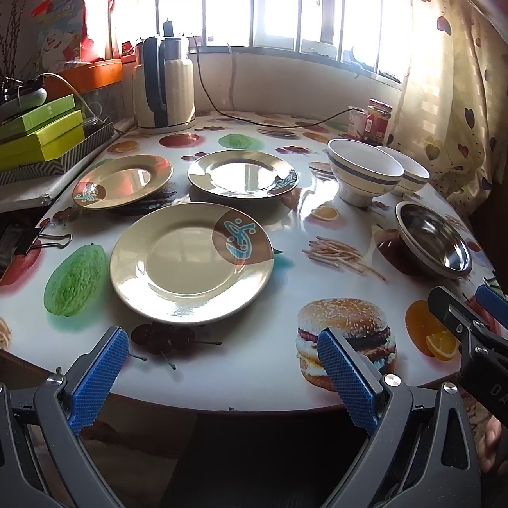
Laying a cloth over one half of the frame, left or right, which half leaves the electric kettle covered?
Left
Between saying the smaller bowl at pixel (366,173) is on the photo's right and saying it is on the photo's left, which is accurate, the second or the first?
The first
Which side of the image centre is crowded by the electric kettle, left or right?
Left
